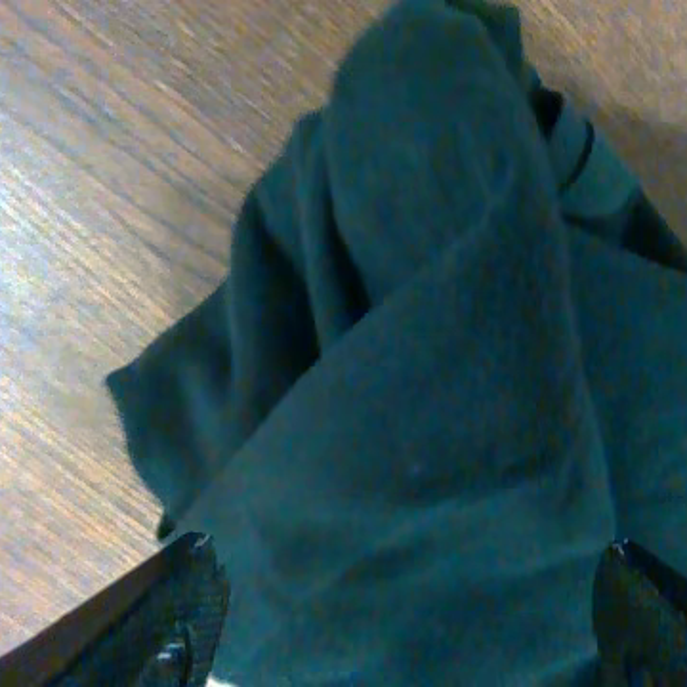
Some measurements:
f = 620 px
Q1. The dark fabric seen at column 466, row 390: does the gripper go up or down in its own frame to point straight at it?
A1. Up

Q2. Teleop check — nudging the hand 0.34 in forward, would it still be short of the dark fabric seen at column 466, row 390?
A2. Yes

